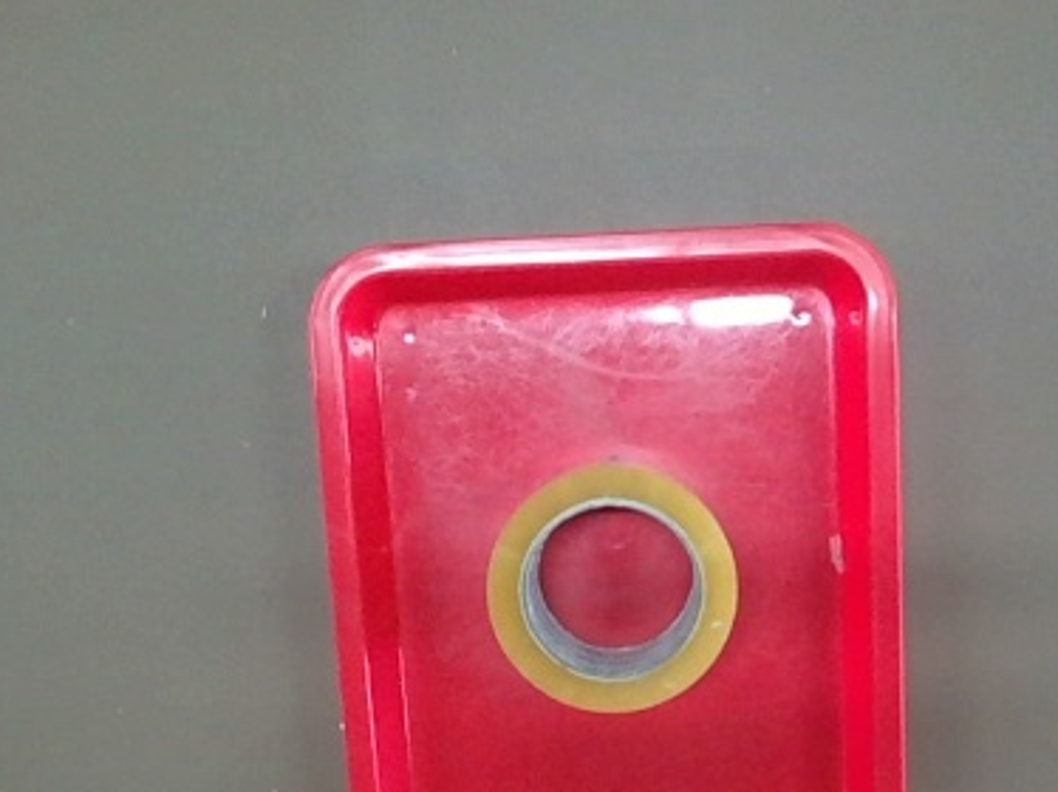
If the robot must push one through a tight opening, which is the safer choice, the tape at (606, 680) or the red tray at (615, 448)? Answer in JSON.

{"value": "the tape"}

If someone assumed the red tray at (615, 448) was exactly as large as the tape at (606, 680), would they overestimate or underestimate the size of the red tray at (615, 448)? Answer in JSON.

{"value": "underestimate"}

